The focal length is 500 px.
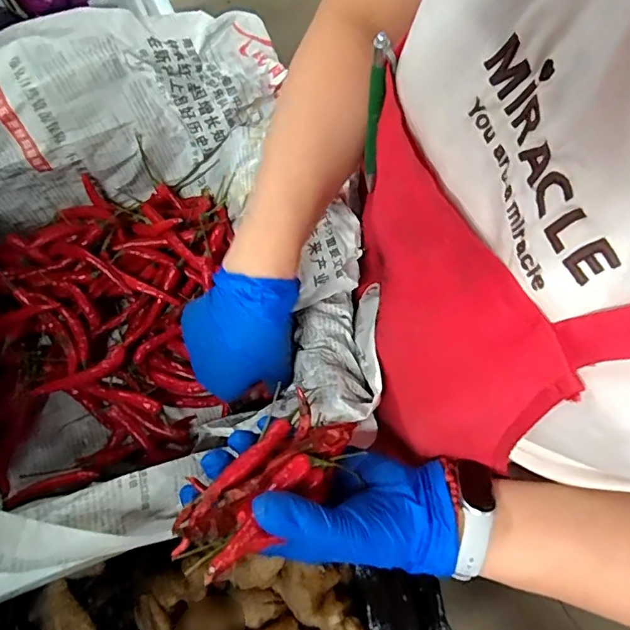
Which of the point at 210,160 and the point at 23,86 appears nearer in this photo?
the point at 23,86

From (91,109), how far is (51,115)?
0.105ft

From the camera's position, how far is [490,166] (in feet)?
0.73

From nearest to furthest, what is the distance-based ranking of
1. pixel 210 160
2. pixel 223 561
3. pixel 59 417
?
1. pixel 223 561
2. pixel 59 417
3. pixel 210 160

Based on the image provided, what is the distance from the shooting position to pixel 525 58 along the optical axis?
7.89 inches

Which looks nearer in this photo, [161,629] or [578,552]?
[578,552]

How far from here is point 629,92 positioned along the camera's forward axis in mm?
160

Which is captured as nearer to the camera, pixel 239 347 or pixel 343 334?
pixel 239 347

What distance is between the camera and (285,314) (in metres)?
0.34

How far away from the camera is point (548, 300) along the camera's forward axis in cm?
19.4

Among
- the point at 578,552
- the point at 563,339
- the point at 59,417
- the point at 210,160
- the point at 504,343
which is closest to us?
the point at 563,339

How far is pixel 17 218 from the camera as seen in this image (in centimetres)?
47.8

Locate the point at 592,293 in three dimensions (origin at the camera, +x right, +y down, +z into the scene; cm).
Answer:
(10.1, -0.8, 18.3)

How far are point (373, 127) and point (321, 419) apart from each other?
0.20 meters

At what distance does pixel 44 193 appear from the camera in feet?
1.53

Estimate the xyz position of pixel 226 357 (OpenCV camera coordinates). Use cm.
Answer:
(-6.2, 3.0, 35.0)

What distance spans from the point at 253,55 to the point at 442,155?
0.32 m

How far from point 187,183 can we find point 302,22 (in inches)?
66.19

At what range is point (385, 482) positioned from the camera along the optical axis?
312mm

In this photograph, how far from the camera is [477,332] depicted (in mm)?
238

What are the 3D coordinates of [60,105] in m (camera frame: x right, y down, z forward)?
(-0.208, -0.172, 0.411)

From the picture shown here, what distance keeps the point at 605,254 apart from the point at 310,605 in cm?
44.5

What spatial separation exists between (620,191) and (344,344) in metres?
0.24
